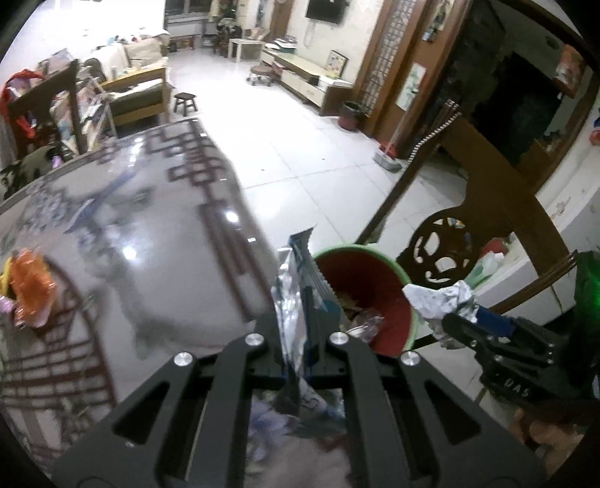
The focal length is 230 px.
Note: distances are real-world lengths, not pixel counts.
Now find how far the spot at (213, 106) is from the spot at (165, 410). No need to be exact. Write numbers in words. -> two hundred fifty-six centimetres
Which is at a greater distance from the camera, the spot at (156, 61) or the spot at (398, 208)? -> the spot at (156, 61)
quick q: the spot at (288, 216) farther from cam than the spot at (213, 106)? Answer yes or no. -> no
